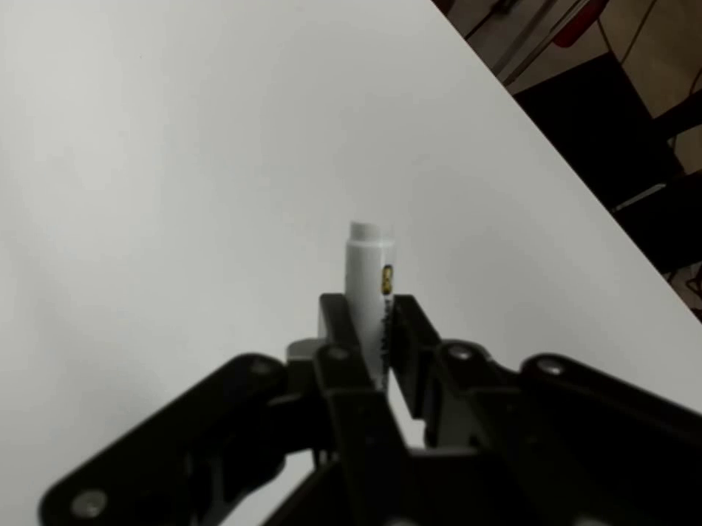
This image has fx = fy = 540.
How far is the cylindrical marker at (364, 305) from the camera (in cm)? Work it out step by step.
Real size: about 1.3 cm
Endpoints: (349, 305), (392, 306)
Apparent size = sqrt((392 - 349)^2 + (306 - 305)^2) = 43 px
Depth = focal length * real size / apparent size = 540 * 1.3 / 43 = 16.3 cm
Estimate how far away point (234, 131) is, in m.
0.39
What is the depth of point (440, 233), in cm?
41.7
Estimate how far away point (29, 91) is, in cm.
35.5
